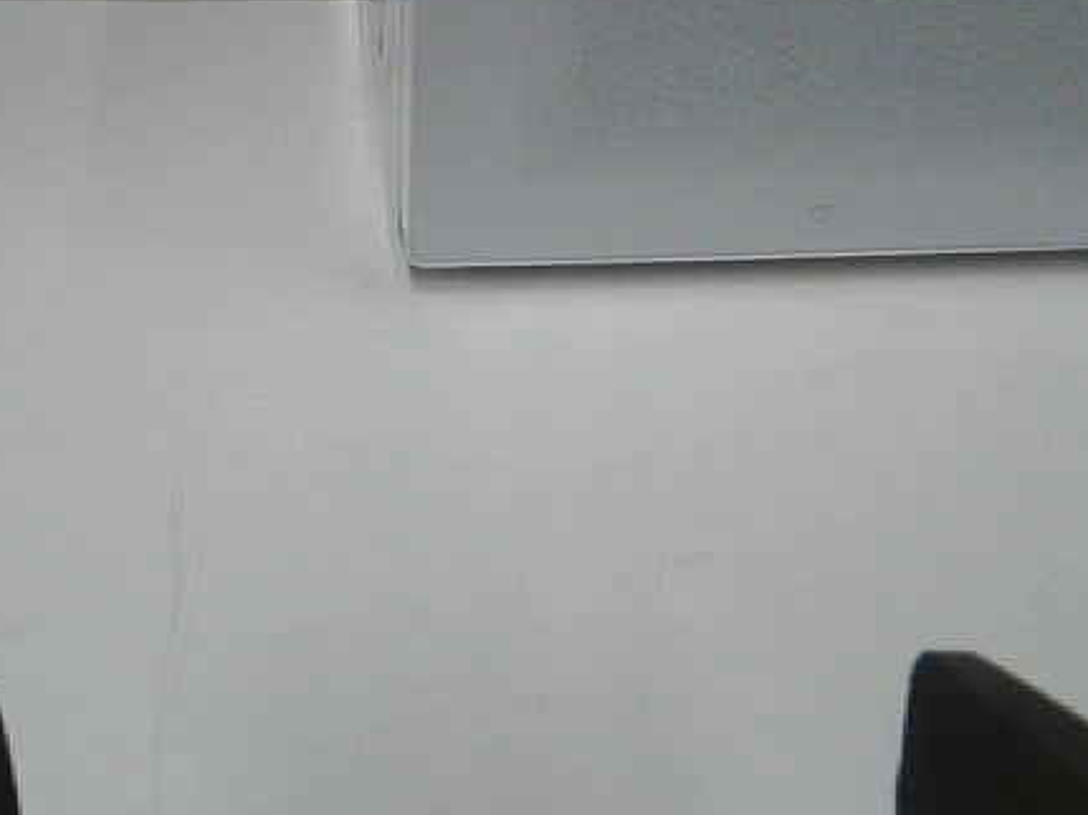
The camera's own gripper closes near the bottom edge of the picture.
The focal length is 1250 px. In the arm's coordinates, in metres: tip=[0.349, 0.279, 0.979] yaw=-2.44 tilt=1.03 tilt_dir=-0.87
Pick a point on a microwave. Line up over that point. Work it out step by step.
Microwave: at (826, 82)
Going straight down, the gripper lands: below the image
Gap right in the image ~ 0.144 m
Gap up in the image ~ 0.360 m
Image right, in the arm's axes = (cos(yaw), sin(yaw)) = (cos(-2.44), sin(-2.44)) = (-0.764, -0.645)
Image up, in the arm's axes = (-sin(yaw), cos(yaw)) = (0.645, -0.764)
Move = gap right * image right + gap up * image up = 0.144 * (-0.764, -0.645) + 0.360 * (0.645, -0.764) = (0.122, -0.368) m
Target = tip + move = (0.349, 0.279) + (0.122, -0.368) = (0.471, -0.089) m
Distance to move = sqrt(0.122**2 + (-0.368)**2) = 0.388 m
Already lined up (within 0.02 m)? 0.388 >= 0.02, so no
